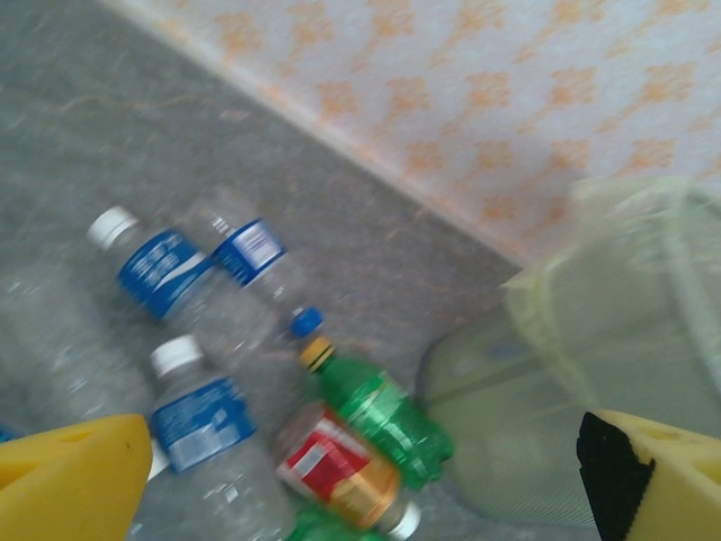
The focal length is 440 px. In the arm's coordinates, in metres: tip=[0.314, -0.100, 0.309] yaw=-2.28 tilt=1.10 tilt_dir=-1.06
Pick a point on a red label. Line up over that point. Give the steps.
Red label: pixel (331, 455)
Going straight down, the gripper lands at: (134, 506)
Gap right in the image ~ 0.122 m
Gap up in the image ~ 0.035 m
Image right, in the arm's axes = (cos(yaw), sin(yaw)) = (cos(-2.28), sin(-2.28)) = (-0.651, -0.759)
Image up, in the arm's axes = (-sin(yaw), cos(yaw)) = (0.759, -0.651)
Move = gap right * image right + gap up * image up = 0.122 * (-0.651, -0.759) + 0.035 * (0.759, -0.651) = (-0.053, -0.115) m
New position = tip + move = (0.314, -0.100) + (-0.053, -0.115) = (0.261, -0.215) m
Distance to move = sqrt((-0.053)**2 + (-0.115)**2) = 0.127 m
Lined up already (within 0.02 m)? 0.127 >= 0.02, so no
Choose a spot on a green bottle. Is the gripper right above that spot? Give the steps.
Green bottle: pixel (358, 389)
Going straight down, the gripper lands at: (134, 506)
Gap right in the image ~ 0.152 m
Gap up in the image ~ 0.092 m
Image right, in the arm's axes = (cos(yaw), sin(yaw)) = (cos(-2.28), sin(-2.28)) = (-0.651, -0.759)
Image up, in the arm's axes = (-sin(yaw), cos(yaw)) = (0.759, -0.651)
Move = gap right * image right + gap up * image up = 0.152 * (-0.651, -0.759) + 0.092 * (0.759, -0.651) = (-0.029, -0.175) m
New position = tip + move = (0.314, -0.100) + (-0.029, -0.175) = (0.285, -0.275) m
Distance to move = sqrt((-0.029)**2 + (-0.175)**2) = 0.177 m
Lined up (within 0.02 m)? 0.177 >= 0.02, so no
